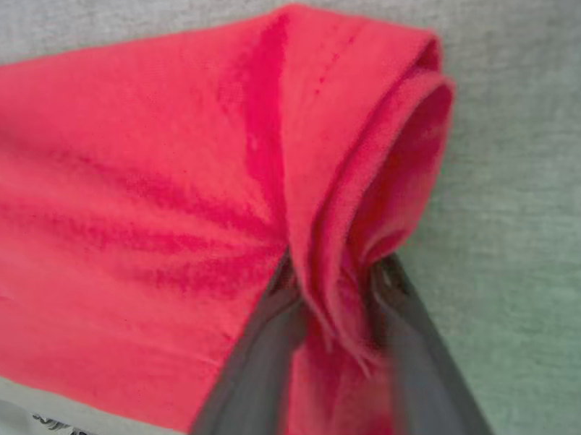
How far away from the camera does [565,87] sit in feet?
0.21

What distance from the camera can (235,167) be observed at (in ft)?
0.32

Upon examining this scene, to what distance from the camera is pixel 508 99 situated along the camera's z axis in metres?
0.07

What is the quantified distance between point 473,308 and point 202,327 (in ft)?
0.27

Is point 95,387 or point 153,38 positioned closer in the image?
point 153,38

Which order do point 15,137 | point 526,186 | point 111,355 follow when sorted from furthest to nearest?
point 111,355 > point 15,137 > point 526,186

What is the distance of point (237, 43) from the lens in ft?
0.28

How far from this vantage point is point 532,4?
0.06m

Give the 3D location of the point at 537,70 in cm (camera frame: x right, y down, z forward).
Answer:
(5.0, -3.0, 6.6)

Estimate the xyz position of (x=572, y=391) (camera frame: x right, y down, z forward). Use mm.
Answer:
(74, 46, 83)

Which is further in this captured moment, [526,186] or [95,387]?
[95,387]

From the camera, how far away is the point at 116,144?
11.0 centimetres

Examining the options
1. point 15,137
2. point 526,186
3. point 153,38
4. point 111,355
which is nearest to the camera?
point 526,186

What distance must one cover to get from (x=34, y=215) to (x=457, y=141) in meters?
0.14

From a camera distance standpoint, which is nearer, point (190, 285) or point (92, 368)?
point (190, 285)

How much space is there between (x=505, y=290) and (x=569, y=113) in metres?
0.04

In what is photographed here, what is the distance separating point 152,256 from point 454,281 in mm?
92

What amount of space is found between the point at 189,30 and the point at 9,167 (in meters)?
0.09

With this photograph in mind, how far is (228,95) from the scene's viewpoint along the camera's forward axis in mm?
90

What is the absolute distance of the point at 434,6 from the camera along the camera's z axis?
2.77 inches

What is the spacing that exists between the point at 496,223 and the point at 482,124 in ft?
0.08

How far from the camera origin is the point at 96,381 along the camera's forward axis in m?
0.16

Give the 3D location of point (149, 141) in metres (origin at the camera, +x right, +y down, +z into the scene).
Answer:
(-0.039, -0.021, 0.105)
